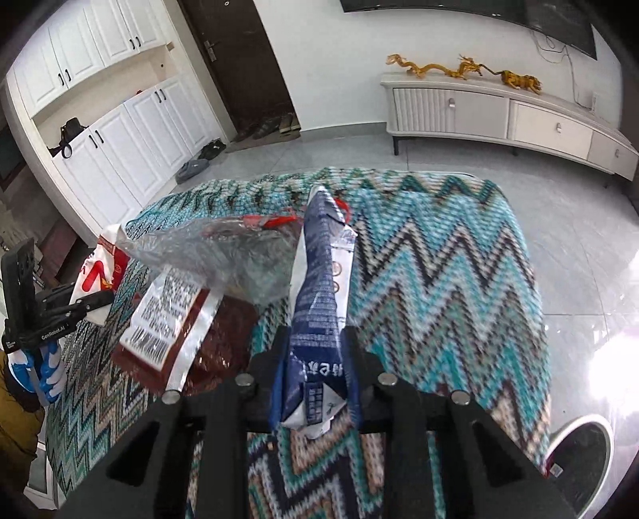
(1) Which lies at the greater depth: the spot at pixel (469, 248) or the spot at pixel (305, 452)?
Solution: The spot at pixel (469, 248)
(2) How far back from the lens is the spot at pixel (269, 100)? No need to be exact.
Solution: 182 cm
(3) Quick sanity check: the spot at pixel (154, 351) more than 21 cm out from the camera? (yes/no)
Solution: No
